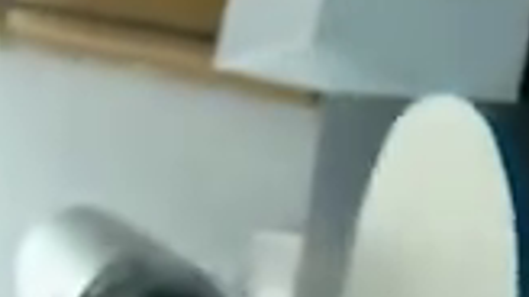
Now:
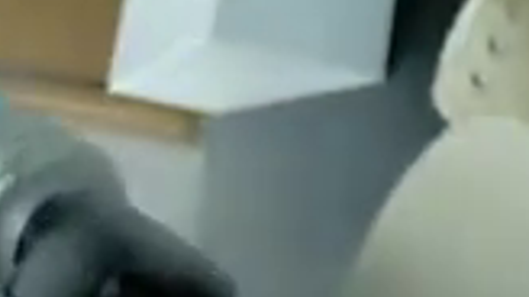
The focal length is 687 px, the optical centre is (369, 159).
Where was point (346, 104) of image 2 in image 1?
hidden
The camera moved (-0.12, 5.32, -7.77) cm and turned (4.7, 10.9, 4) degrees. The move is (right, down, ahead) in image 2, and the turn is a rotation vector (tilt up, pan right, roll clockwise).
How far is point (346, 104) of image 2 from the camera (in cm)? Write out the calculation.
In image 1: hidden, so can't triangulate
Depth ≈ 56.1 cm
